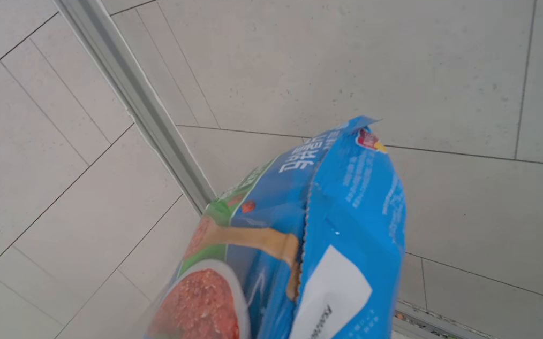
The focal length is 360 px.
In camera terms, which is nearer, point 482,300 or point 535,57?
point 535,57

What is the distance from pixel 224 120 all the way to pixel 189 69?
0.059m

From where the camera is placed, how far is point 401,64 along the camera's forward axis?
0.794 ft

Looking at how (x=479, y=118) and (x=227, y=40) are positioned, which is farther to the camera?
(x=227, y=40)

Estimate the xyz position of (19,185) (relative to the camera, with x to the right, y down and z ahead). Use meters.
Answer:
(-0.282, 0.017, 0.376)

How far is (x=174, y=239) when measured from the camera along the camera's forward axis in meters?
0.528

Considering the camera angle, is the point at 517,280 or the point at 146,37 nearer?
the point at 517,280

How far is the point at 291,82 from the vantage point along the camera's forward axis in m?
0.308

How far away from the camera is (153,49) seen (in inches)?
15.53

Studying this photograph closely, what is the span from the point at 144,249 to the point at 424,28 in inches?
16.47

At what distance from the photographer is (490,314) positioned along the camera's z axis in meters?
0.335

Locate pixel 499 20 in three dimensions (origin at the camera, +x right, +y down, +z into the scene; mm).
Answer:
(107, -63, 200)

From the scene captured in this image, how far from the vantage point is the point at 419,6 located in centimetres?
21.8

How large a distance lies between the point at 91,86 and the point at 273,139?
0.229 metres

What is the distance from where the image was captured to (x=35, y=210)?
1.272 feet

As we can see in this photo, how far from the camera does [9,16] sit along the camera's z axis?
1.184 ft

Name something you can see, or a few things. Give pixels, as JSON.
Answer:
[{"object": "blue bag", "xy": [337, 243]}]

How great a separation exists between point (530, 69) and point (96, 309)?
0.491 meters
